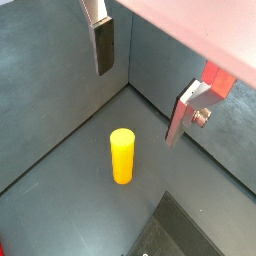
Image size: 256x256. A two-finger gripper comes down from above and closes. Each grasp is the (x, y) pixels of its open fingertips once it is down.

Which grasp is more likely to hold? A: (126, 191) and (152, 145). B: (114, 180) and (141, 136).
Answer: B

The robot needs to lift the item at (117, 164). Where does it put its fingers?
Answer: [[98, 145], [148, 160]]

